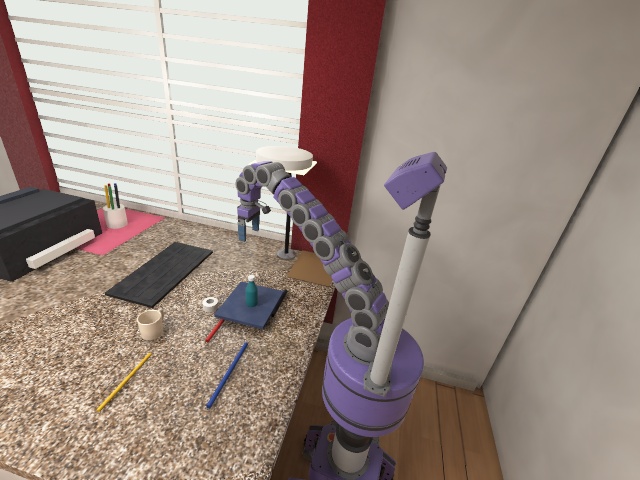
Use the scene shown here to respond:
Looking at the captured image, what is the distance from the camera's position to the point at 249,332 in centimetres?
144.7

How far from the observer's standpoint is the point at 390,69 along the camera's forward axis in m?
1.610

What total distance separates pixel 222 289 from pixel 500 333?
5.909ft

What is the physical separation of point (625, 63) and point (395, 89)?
964 millimetres

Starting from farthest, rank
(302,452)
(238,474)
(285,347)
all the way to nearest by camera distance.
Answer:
1. (302,452)
2. (285,347)
3. (238,474)

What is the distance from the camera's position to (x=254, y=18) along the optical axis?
5.343 feet

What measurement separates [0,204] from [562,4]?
2.852 m

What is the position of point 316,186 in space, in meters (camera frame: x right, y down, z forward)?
(-0.020, -0.311, 1.878)

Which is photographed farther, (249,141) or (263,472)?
(249,141)

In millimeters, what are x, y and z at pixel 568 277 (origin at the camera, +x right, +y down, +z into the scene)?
(1278, 193, 1661)

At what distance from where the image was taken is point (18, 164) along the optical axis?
2.358 meters

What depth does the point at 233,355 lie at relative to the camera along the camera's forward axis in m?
1.329

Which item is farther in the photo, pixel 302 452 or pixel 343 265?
pixel 302 452

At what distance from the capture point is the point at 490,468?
1910 millimetres

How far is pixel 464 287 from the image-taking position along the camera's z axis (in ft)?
6.734

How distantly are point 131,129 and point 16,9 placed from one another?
89.2cm

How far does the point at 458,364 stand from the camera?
7.682 ft

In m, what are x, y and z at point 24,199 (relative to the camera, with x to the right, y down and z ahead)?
(-1.641, -0.225, 1.794)

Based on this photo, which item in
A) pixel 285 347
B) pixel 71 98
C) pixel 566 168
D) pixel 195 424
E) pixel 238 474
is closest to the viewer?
pixel 238 474

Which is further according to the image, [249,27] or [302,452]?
[302,452]

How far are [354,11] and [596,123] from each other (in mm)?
1236

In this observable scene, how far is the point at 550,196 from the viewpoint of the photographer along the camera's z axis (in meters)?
1.695

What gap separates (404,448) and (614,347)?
1263mm
